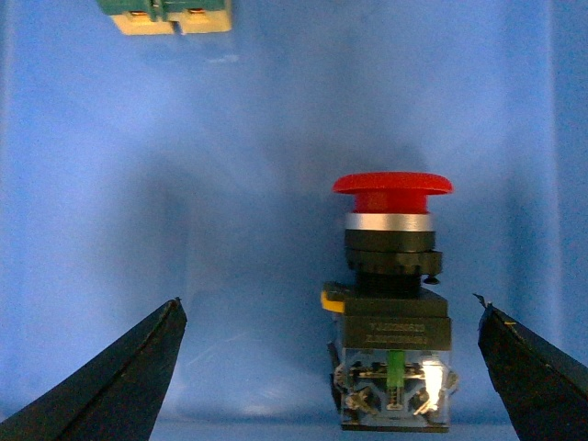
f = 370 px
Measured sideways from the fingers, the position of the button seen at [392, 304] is 2 cm right.
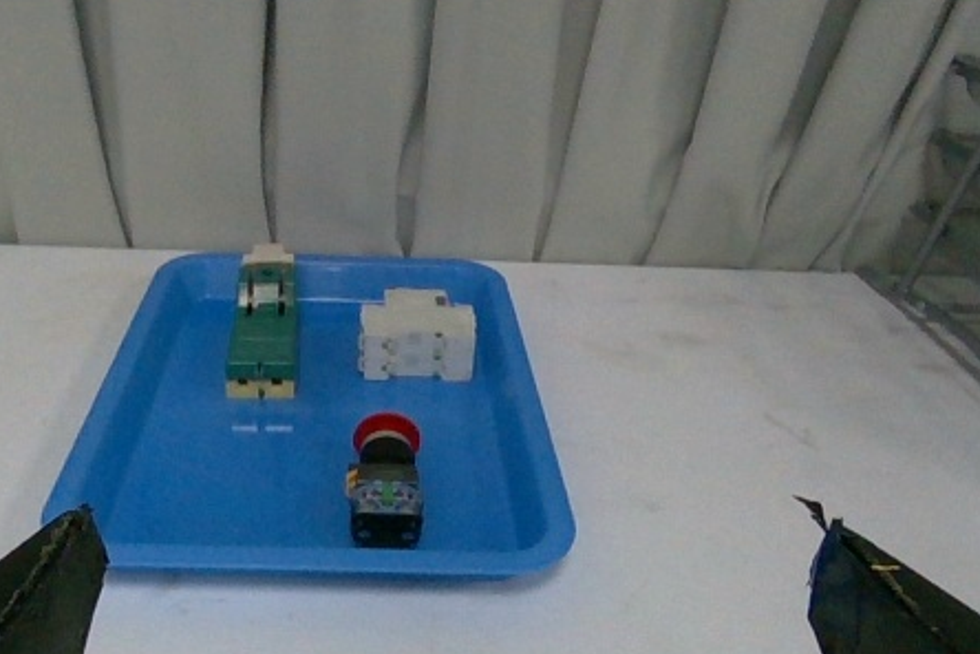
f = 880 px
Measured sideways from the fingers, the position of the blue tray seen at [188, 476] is 11 cm left.
